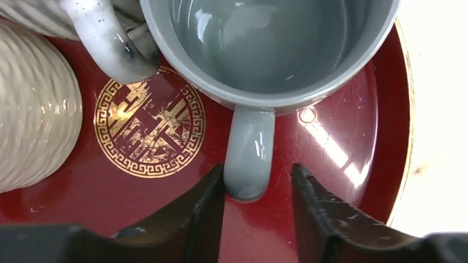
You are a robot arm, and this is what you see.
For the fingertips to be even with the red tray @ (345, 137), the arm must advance 4.0 cm.
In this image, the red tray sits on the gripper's right.
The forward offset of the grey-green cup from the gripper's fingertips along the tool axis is 7.7 cm.
